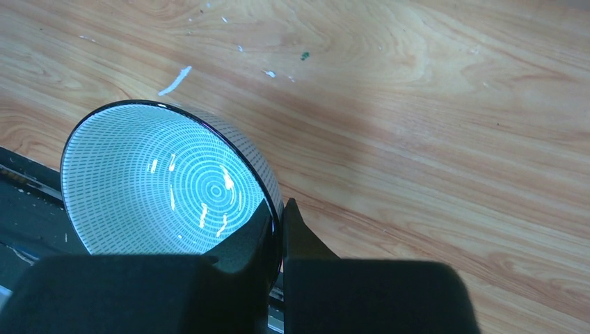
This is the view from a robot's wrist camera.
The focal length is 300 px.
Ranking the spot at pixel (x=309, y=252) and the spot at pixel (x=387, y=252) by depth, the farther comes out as the spot at pixel (x=387, y=252).
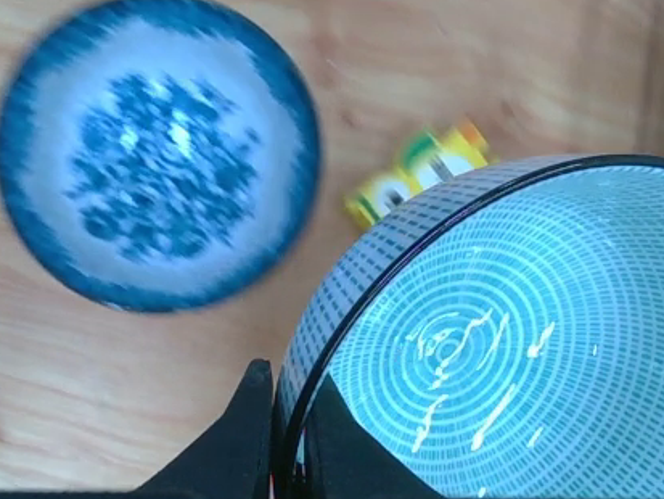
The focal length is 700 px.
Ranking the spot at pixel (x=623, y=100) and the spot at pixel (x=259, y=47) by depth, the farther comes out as the spot at pixel (x=623, y=100).
